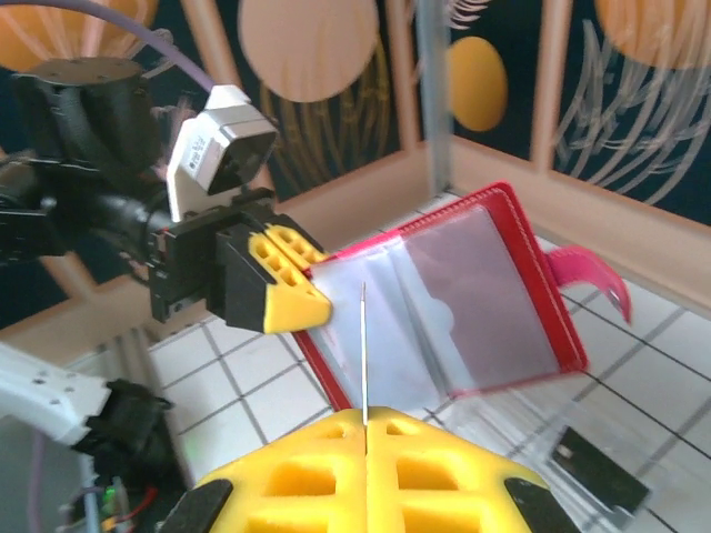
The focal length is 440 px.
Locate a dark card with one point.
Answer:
(600, 468)

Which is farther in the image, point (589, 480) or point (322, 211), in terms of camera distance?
point (322, 211)

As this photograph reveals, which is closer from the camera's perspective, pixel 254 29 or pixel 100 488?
pixel 100 488

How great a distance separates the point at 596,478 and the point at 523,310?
323 millimetres

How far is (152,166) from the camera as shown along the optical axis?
29.3 centimetres

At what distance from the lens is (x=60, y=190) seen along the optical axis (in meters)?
0.28

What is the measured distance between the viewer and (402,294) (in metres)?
0.23

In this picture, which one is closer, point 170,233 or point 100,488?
point 170,233

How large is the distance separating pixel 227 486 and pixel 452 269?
0.17 m

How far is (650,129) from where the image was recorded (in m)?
0.61

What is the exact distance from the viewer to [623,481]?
0.40 meters

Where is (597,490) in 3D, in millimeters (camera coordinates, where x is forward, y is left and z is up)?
(422, -235, -213)

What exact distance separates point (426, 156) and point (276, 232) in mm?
802

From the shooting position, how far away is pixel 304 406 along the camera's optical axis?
622 millimetres

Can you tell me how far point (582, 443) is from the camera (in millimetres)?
432

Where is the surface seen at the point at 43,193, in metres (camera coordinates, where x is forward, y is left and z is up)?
(0.278, 0.199, 0.050)

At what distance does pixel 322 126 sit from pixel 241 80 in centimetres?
17.5

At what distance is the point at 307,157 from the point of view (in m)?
0.85

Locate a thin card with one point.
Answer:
[363, 333]
